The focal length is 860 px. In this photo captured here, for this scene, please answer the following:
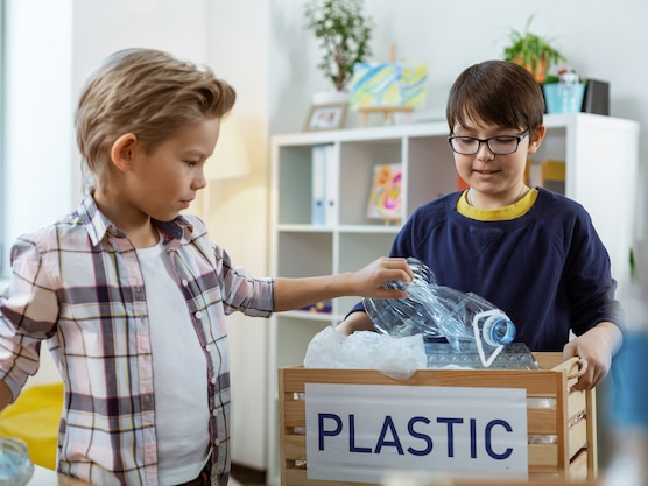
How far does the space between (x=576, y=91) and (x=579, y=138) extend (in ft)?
0.67

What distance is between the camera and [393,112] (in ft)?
11.3

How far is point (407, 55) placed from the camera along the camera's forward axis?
3.61 metres

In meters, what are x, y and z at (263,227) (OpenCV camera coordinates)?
(-0.26, -0.07, 3.72)

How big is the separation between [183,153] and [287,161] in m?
2.52

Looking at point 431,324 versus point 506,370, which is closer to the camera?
point 506,370

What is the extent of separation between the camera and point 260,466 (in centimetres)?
373

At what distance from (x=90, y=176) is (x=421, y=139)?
210 centimetres

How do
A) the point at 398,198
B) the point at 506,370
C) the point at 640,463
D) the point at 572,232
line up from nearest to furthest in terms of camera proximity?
the point at 640,463 < the point at 506,370 < the point at 572,232 < the point at 398,198

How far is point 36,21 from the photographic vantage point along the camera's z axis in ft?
11.4

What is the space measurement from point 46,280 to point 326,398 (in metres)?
0.41

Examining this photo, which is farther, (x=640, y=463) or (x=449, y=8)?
(x=449, y=8)

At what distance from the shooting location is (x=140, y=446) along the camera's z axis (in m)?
1.13

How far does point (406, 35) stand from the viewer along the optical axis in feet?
11.9

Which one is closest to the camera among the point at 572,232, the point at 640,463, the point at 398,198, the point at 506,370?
the point at 640,463

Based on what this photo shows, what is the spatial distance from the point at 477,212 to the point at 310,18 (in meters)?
2.44

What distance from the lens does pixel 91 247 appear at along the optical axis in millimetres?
1152

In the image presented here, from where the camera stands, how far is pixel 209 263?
130cm

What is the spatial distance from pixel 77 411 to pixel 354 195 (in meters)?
2.45

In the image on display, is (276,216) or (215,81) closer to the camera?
(215,81)

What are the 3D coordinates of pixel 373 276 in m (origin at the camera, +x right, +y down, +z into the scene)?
(0.08, 0.05, 1.33)

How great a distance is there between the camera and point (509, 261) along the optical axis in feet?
4.64

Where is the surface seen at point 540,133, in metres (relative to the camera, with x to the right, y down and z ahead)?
(0.38, -0.19, 1.52)
